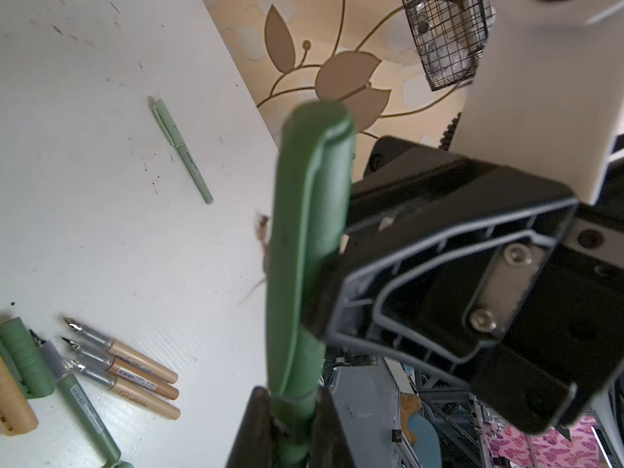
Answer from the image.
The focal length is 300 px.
Depth-wise, the point at x=144, y=110 or the point at x=585, y=285: which comes first? the point at x=585, y=285
From this vantage point, how far off is the point at x=485, y=400? Say it as you would aloud. ten centimetres
Please determine whether the point at x=306, y=394 is closer to the camera than the point at x=134, y=431. Return a boolean. true
What's the depth to the point at x=260, y=394? Say it as you would aloud. nine centimetres
How far is the point at x=134, y=431 to the point at x=585, y=285? Say it as you would aloud. thirty-three centimetres
